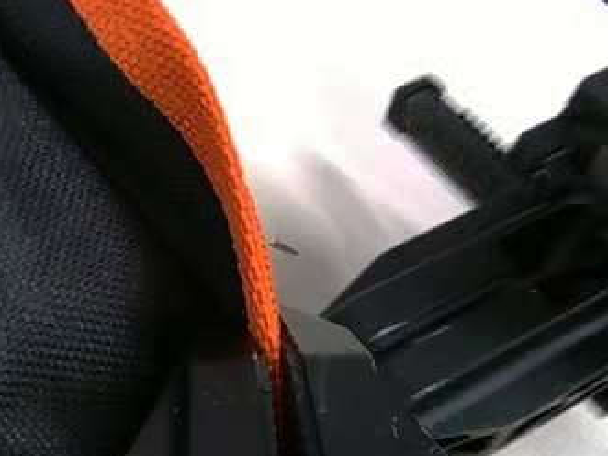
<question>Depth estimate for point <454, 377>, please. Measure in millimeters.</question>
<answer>103 mm.</answer>
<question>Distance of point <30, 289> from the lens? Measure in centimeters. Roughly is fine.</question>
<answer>8 cm.</answer>
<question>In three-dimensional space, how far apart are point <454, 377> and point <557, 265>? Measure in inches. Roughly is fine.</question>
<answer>1 in.</answer>
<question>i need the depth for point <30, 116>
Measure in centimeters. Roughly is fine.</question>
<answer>9 cm.</answer>
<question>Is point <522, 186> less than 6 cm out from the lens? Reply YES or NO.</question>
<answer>NO.</answer>
